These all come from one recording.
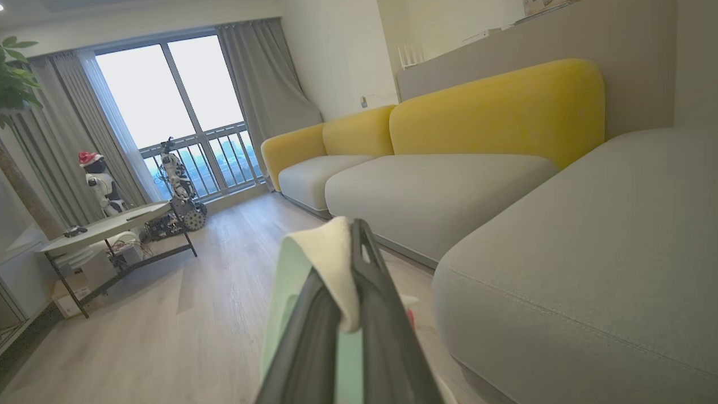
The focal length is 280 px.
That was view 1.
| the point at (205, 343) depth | 111.7 centimetres |
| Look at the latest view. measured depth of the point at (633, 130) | 105.6 centimetres |
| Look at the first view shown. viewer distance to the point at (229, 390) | 87.5 centimetres |
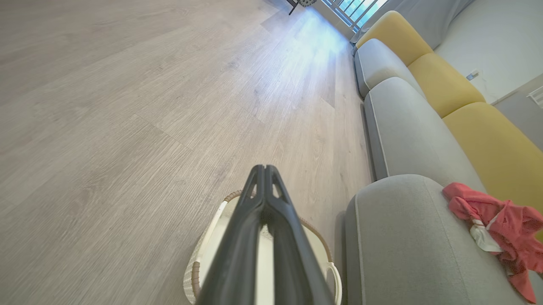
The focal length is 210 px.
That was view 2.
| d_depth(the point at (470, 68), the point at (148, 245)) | 164.4 centimetres |
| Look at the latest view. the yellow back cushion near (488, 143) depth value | 124.2 centimetres |
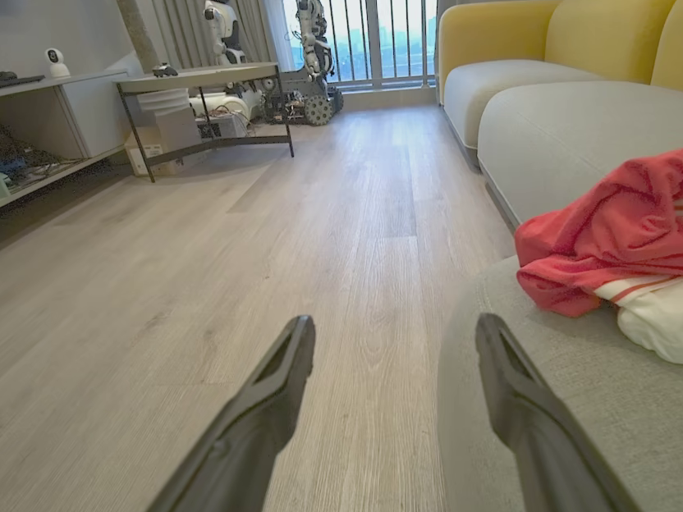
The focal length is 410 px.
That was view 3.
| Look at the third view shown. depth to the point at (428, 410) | 67.3 centimetres |
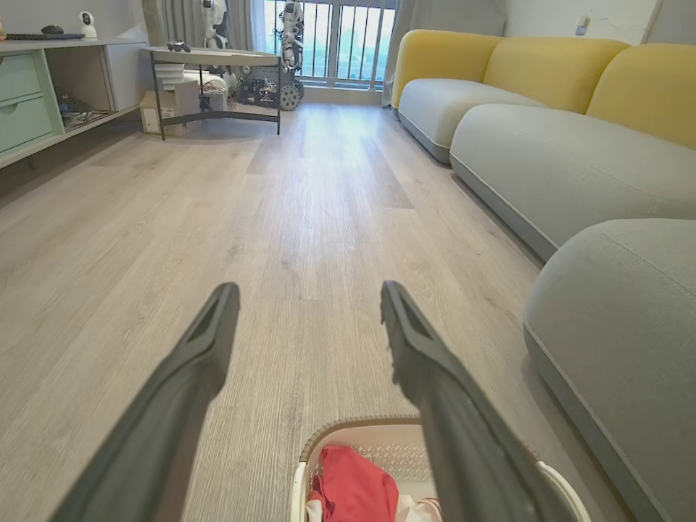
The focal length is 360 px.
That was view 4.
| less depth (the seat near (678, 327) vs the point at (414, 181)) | The seat near (678, 327) |
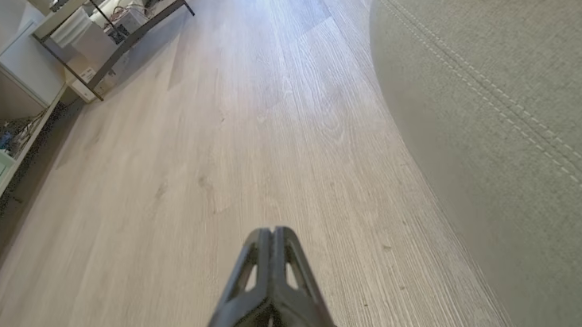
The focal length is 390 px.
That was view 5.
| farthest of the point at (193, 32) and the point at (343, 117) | The point at (193, 32) |
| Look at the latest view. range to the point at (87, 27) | 222.0 centimetres |
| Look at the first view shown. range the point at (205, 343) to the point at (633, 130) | 191.4 centimetres |
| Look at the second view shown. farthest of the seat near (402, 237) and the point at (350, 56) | The point at (350, 56) |
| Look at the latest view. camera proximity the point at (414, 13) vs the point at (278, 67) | The point at (414, 13) |
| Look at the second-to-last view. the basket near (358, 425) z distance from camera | 46.4 centimetres |
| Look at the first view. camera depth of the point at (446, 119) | 147.8 centimetres |
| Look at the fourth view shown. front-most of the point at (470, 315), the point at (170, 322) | The point at (170, 322) |
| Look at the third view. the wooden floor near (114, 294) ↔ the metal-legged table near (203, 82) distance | 114.0 centimetres |
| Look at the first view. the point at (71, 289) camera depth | 154.2 centimetres |
